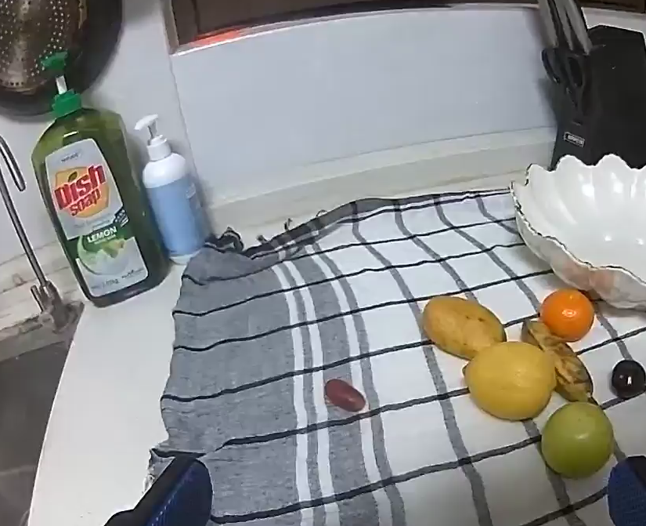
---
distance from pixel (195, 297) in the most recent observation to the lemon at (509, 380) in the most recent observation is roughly 14 in
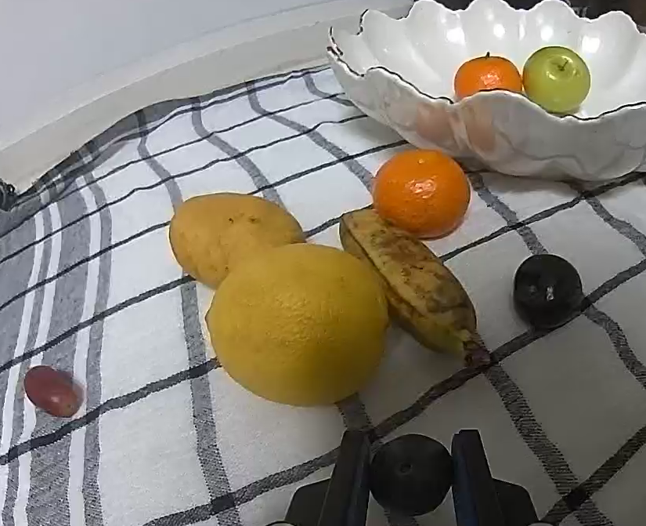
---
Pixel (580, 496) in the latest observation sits 5 in from the camera.
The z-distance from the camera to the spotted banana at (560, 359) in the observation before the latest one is 13 in.
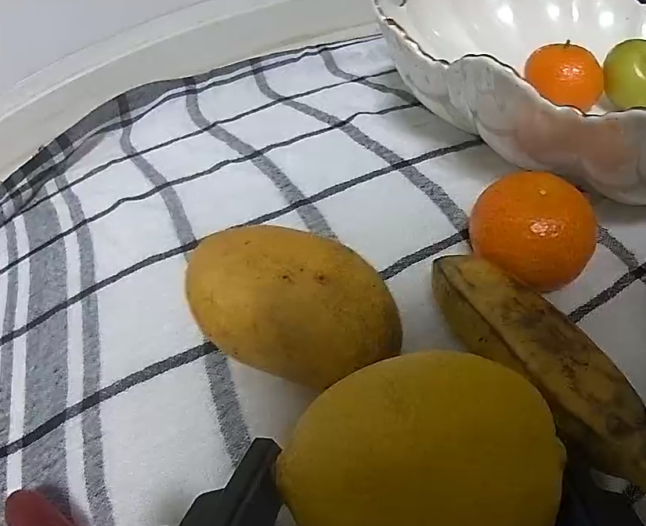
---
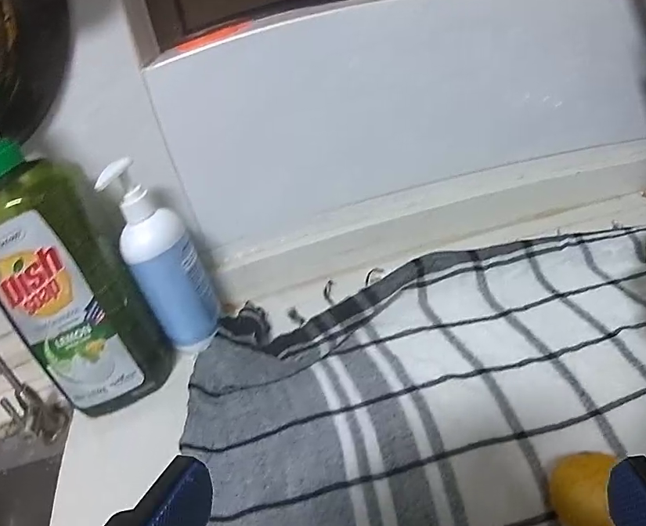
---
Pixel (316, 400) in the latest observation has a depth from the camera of 14 in.
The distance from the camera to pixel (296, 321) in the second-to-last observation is 5 in.
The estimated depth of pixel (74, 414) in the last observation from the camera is 17 in.
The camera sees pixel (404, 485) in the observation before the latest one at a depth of 3 in.
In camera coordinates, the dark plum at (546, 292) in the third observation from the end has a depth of 7 in.
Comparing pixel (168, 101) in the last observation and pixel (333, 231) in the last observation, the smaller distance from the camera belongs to pixel (168, 101) in the last observation.
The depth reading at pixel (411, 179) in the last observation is 19 in.
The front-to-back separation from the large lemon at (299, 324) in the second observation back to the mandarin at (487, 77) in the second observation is 6 in.
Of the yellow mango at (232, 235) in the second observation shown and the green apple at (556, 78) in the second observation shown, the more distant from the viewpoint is the green apple.
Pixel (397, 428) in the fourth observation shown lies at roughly 12 in from the camera.
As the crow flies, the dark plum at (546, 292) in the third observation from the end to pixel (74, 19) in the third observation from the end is 19 in.
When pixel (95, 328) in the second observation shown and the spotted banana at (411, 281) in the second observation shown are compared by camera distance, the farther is pixel (95, 328) in the second observation shown.
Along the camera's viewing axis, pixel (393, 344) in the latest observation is 15 in out.
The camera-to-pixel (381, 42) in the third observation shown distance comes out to 14 in.
